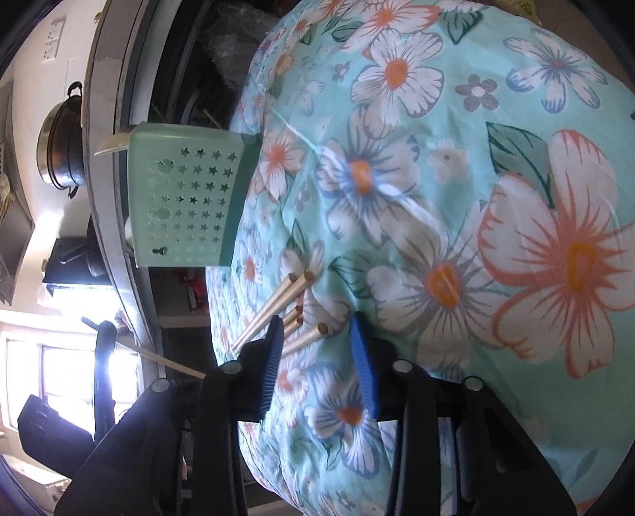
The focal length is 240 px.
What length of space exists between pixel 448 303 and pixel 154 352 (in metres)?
1.319

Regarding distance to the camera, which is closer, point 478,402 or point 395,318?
point 478,402

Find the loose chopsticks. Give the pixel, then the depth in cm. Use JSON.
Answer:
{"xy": [286, 295], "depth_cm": 15.9}

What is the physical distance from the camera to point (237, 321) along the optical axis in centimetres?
31.0

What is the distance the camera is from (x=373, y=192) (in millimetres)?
107

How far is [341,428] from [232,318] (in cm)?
25.3

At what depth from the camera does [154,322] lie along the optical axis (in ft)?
2.887

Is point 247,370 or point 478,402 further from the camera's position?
point 247,370

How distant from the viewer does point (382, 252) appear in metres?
0.103

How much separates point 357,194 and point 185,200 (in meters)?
0.210

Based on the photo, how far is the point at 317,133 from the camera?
145mm

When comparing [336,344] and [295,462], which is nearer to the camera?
[336,344]

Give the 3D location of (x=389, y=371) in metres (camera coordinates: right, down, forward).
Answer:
(0.026, 0.038, 0.076)

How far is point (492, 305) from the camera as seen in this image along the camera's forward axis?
0.065m

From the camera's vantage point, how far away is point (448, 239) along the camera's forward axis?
0.261 feet

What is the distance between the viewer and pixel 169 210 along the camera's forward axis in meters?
0.240

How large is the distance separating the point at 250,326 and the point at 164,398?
0.178m

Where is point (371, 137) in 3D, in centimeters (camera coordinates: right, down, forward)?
(2.8, -6.1, 10.8)
